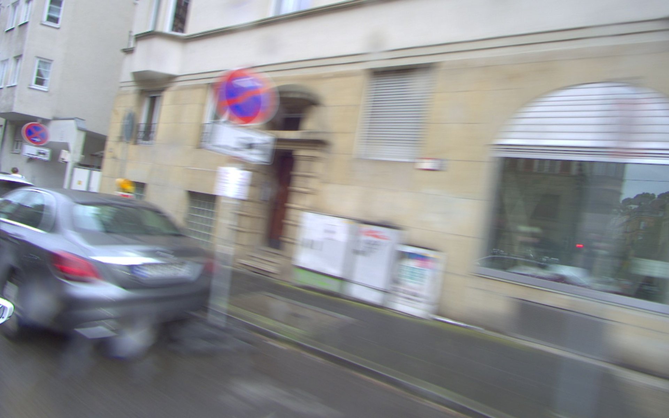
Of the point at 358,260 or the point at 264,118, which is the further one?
the point at 358,260

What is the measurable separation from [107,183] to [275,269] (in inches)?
316

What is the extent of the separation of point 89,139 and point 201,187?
1335cm

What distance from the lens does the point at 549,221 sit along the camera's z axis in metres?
5.18

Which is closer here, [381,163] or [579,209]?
[579,209]

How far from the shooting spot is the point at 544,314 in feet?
16.7

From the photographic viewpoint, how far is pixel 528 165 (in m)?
5.58

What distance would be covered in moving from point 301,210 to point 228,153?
11.9 ft

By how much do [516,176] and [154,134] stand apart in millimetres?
10573

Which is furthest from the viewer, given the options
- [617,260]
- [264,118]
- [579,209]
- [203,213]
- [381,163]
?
[203,213]

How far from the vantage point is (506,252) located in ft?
18.2

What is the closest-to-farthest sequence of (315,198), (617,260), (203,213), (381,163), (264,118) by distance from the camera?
1. (264,118)
2. (617,260)
3. (381,163)
4. (315,198)
5. (203,213)

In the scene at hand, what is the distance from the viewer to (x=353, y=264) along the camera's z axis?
20.4 feet

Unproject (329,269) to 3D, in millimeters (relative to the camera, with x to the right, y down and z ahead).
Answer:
(-119, 916, 6437)

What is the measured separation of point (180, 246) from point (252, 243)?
4.60 meters

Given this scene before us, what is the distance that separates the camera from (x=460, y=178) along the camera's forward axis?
18.9 feet

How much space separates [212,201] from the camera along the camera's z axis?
936 centimetres

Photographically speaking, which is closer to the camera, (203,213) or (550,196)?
(550,196)

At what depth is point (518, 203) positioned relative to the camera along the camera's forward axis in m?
5.57

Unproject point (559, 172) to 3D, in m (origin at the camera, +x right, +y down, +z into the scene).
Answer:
(3.52, -0.70, 5.41)

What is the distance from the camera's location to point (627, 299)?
15.6 ft

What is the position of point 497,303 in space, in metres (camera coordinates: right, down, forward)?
(2.48, 1.26, 5.30)

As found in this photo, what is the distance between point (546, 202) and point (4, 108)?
21170 mm
